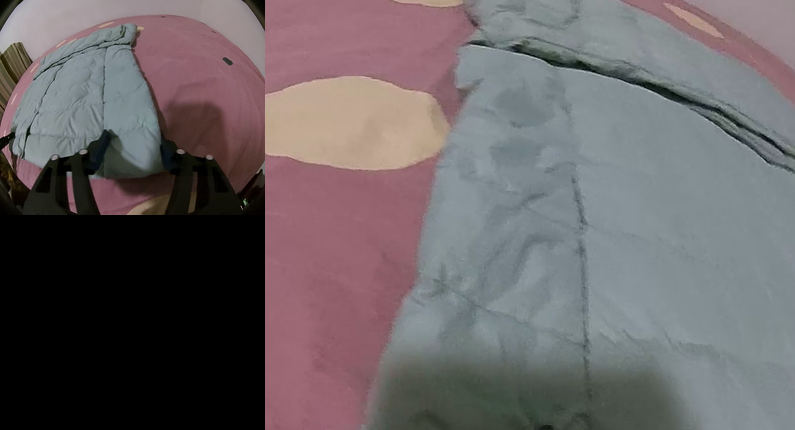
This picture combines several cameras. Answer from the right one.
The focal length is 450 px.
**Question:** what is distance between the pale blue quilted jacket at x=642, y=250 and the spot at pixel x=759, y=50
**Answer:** It comes to 85.9 centimetres.

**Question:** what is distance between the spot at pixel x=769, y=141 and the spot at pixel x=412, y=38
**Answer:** It comes to 29.2 centimetres.

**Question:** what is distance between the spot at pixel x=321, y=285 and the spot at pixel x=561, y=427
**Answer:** It comes to 9.3 centimetres.

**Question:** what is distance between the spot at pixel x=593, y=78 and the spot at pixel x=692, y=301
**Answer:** It comes to 17.0 centimetres.

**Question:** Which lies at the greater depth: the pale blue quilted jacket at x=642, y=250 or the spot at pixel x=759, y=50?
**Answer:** The spot at pixel x=759, y=50 lies farther out.

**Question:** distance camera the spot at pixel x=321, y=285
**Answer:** Roughly 14.0 centimetres from the viewpoint.

